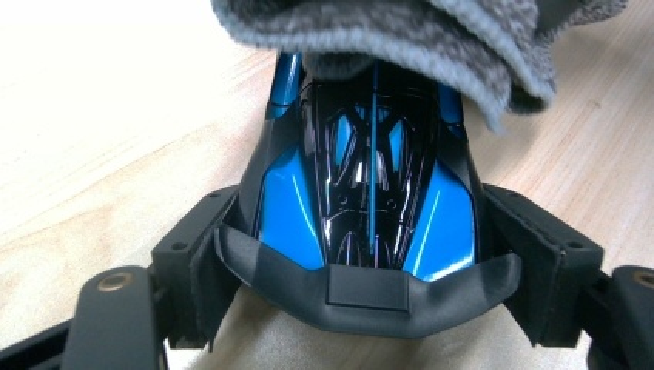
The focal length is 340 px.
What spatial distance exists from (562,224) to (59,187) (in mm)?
144

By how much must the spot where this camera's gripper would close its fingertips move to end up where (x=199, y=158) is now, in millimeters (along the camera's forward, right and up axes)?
(7, -56, 16)

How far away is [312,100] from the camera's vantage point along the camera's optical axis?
0.09 metres

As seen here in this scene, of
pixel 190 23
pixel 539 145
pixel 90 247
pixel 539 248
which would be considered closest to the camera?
pixel 539 248

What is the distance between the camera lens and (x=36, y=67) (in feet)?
0.45

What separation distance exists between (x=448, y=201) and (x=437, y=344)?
0.152ft

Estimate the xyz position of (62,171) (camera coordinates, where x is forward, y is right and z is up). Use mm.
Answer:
(113, -90, 4)

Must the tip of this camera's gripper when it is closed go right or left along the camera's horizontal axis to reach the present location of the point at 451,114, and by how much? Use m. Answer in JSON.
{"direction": "right", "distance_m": 0.023}

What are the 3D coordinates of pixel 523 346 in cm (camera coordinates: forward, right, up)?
(9.6, 5.8, -4.7)

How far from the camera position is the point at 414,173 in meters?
0.08

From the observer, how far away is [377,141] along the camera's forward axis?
0.260 ft

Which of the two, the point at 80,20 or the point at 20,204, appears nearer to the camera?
the point at 20,204

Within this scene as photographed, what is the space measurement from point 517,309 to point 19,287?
0.430 ft

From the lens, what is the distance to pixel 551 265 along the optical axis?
0.06 m

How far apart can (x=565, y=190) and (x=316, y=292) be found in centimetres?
11.1

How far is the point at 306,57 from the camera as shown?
0.09 metres

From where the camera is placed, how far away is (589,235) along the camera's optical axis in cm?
11.5

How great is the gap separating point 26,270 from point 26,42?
106 mm

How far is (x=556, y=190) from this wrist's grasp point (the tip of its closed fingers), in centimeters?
7.6

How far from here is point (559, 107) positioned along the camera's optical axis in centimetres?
14.4

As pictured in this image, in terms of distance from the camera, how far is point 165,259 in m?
0.06

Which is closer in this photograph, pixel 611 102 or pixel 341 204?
pixel 341 204

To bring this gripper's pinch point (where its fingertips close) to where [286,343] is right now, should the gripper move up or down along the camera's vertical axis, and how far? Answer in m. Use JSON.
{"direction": "down", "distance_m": 0.038}

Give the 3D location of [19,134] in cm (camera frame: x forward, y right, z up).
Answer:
(12.0, -11.1, 1.8)

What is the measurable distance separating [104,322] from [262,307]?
0.05 meters

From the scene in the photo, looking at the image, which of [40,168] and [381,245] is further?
[40,168]

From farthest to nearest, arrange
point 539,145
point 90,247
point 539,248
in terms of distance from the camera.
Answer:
point 539,145 → point 90,247 → point 539,248
